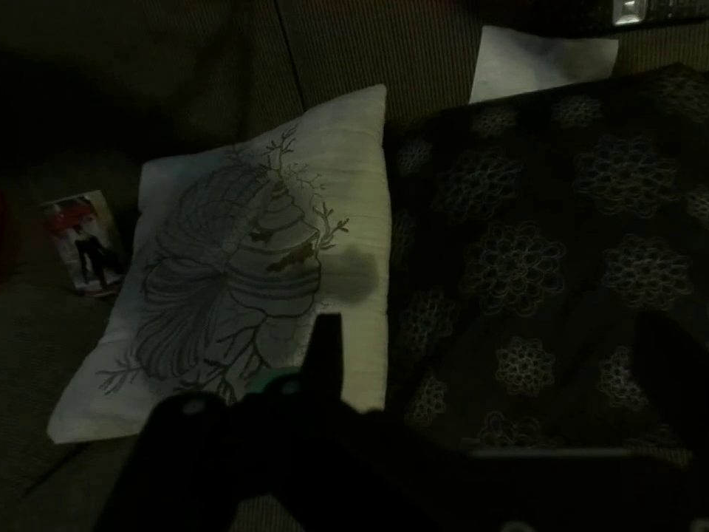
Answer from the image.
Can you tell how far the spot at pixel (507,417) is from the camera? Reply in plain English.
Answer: Along the camera's viewing axis, the spot at pixel (507,417) is 48.5cm out.
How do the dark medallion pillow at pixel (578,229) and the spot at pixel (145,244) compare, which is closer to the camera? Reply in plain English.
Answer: Checking the dark medallion pillow at pixel (578,229) against the spot at pixel (145,244), the one with less depth is the dark medallion pillow at pixel (578,229).
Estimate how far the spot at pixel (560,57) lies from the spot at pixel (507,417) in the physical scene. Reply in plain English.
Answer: A straight line from the spot at pixel (507,417) to the spot at pixel (560,57) would be 43.4cm long.
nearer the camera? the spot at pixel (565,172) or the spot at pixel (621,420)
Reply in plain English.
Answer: Of the spot at pixel (565,172) and the spot at pixel (621,420), the lower depth value goes to the spot at pixel (621,420).
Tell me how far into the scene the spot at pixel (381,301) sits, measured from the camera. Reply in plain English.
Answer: The spot at pixel (381,301) lies at roughly 57.8cm from the camera.
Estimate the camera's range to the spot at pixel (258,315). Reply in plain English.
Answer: The spot at pixel (258,315) sits 59.6cm from the camera.
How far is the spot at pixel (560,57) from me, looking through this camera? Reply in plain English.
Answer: Judging by eye, the spot at pixel (560,57) is 64.2cm from the camera.
